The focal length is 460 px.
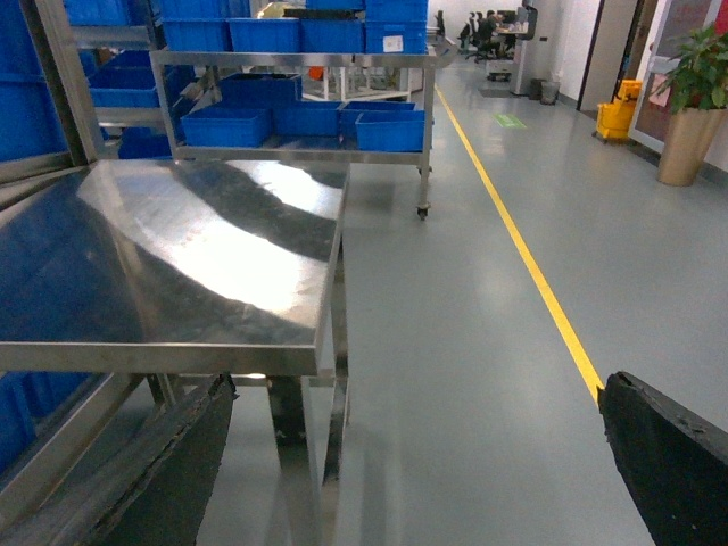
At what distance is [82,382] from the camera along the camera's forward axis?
111.1 cm

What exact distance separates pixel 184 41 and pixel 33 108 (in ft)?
5.66

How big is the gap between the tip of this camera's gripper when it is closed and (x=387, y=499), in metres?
1.18

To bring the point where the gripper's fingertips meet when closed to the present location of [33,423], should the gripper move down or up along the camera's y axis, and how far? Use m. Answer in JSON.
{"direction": "down", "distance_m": 0.266}

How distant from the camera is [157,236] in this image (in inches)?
25.76

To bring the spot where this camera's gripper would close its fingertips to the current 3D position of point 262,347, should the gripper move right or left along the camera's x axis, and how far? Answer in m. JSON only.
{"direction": "left", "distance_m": 0.114}

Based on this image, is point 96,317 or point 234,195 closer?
point 96,317

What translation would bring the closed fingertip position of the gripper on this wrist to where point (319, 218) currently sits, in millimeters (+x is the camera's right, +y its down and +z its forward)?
(-92, -123, 610)

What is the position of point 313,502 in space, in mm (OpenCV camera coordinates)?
(-75, 278, 579)

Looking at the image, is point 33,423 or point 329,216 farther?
point 33,423

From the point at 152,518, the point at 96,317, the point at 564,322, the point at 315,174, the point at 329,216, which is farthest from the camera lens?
the point at 564,322

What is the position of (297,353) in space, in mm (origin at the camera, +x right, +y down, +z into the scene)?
(-72, 67, 438)

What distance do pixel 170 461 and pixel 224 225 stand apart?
65.3 centimetres

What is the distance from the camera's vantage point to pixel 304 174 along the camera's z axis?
2.958ft

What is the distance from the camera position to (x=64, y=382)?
1.04m

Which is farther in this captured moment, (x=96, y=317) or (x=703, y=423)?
(x=96, y=317)

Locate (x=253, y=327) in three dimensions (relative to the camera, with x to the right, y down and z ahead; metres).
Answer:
(-0.120, 0.044, 0.461)

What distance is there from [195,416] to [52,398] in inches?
46.06

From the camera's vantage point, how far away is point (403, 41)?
2.36 m

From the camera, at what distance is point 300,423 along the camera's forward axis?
1.609 feet

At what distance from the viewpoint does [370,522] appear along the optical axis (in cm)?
110.4

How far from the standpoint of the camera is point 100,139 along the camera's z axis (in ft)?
3.09

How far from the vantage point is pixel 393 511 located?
1.13 meters

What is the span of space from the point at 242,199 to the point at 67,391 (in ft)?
2.25

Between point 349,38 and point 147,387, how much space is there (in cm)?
194.6

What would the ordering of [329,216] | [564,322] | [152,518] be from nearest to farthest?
[152,518]
[329,216]
[564,322]
